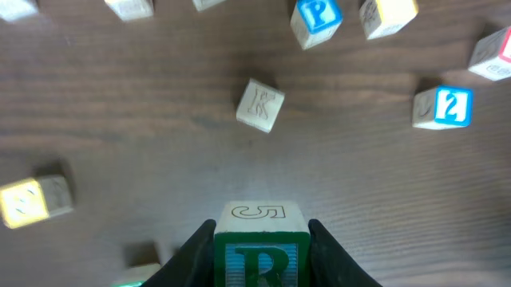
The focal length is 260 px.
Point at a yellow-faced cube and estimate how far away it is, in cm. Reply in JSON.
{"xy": [34, 198], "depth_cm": 19.3}
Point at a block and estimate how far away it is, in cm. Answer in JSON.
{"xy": [261, 240], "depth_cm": 7.4}
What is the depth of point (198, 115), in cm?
22.9
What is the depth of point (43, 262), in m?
0.22
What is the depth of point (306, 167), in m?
0.23
